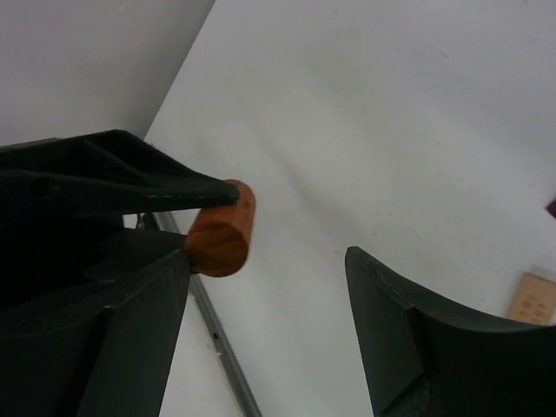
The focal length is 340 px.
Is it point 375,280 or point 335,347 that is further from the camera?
point 335,347

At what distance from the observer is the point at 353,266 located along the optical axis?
13.4cm

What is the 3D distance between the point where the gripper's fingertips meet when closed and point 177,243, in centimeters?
6.3

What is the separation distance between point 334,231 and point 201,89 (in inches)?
13.99

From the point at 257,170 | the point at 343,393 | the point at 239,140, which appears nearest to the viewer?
the point at 343,393

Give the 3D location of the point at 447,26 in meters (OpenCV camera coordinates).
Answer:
(0.153, -0.168, 0.309)

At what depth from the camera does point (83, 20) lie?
0.561 m

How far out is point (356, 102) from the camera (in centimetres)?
36.8

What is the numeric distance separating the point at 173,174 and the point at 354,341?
0.264 meters

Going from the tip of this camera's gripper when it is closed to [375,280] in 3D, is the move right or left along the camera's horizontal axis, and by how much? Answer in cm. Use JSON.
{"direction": "right", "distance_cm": 3.4}

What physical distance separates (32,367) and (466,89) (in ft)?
1.114

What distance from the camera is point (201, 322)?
0.518 meters

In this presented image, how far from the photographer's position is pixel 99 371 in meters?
0.075

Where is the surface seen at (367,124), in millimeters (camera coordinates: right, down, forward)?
(91, -90, 357)

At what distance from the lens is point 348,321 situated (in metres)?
0.353

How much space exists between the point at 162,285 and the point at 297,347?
1.037 ft

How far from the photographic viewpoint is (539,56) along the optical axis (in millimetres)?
262

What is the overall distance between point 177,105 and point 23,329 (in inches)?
23.90

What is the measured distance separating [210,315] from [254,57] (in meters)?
0.379

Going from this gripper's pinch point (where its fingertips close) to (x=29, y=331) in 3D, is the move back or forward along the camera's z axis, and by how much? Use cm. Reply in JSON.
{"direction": "back", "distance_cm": 8.4}

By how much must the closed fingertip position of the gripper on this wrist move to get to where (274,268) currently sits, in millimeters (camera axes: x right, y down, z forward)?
(-2, 52, 280)

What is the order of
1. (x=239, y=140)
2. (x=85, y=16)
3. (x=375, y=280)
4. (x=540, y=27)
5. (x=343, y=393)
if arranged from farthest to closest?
(x=85, y=16) → (x=239, y=140) → (x=343, y=393) → (x=540, y=27) → (x=375, y=280)

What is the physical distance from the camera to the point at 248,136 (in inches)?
18.99

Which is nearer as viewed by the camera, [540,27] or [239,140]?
[540,27]

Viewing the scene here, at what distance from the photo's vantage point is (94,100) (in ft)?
2.179

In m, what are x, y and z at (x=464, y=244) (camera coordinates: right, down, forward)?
(0.155, 0.028, 0.286)

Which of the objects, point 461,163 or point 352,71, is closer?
point 461,163
